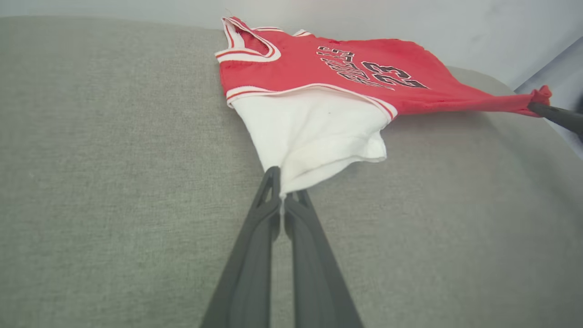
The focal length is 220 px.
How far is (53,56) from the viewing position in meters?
0.226

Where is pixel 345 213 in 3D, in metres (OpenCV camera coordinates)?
(0.048, 0.050, 0.198)

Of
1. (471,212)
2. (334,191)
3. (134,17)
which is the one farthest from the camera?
(134,17)

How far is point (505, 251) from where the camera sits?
0.225 meters

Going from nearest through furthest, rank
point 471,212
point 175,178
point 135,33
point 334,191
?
point 175,178 < point 334,191 < point 471,212 < point 135,33

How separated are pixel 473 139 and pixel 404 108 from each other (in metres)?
0.146

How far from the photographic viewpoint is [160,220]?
0.520 ft

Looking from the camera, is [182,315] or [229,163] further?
[229,163]

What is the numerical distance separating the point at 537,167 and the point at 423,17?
489 millimetres

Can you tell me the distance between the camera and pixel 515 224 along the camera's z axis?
0.807ft

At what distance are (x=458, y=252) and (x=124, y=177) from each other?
0.302 m

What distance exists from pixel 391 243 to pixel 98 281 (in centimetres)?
21.8

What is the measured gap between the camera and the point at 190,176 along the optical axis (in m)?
0.181

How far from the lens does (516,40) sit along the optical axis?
0.726m

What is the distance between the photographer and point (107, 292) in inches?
5.14

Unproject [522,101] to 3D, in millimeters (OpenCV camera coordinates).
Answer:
(319, -77, 293)

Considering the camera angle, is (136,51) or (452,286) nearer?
(452,286)

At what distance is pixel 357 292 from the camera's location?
6.63 inches

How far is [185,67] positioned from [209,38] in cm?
8.9

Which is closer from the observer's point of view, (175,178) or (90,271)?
(90,271)

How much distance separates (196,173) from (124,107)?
10.1 centimetres

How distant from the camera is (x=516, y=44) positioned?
2.438ft

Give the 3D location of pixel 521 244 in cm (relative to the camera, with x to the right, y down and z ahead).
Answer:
(25.7, 9.8, 23.4)
